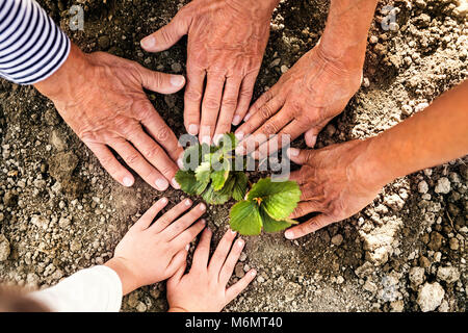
The green leaf at column 276, row 197 has a depth from the camera of 62.4cm.
To grasp the green leaf at column 276, row 197, the gripper must open about 5.3cm.
